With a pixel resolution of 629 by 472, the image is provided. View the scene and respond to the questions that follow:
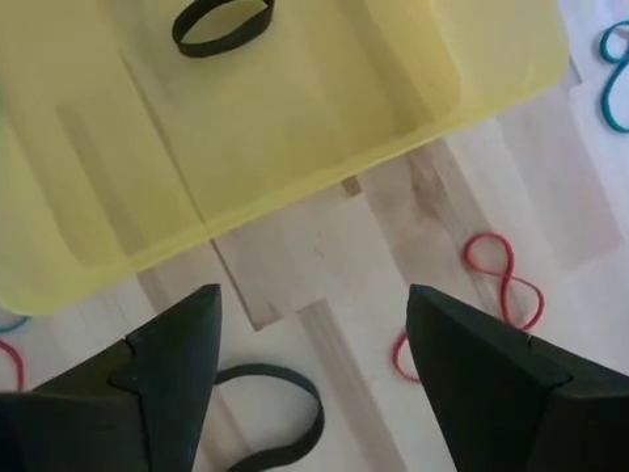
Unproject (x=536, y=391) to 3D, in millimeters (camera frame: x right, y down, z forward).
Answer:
(33, 23, 65)

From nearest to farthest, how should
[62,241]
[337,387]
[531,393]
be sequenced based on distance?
[531,393]
[62,241]
[337,387]

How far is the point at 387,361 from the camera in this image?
0.246 metres

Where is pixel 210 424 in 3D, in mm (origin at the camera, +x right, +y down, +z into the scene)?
(-58, 104, 232)

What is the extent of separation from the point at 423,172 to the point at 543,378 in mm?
189

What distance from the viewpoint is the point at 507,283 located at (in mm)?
255

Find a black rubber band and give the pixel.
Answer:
(274, 418)

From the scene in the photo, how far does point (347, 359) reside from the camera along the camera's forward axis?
0.243 meters

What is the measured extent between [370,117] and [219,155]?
0.085m

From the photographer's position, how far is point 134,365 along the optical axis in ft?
0.206

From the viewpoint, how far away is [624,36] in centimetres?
26.0

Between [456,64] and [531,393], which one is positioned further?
[456,64]

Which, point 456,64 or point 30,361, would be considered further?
point 456,64

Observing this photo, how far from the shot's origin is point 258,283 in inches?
9.17

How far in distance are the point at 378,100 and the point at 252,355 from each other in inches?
6.17

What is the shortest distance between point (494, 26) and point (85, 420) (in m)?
0.277

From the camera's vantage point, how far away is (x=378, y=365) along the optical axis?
0.805 feet

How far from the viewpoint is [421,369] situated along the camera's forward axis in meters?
0.103
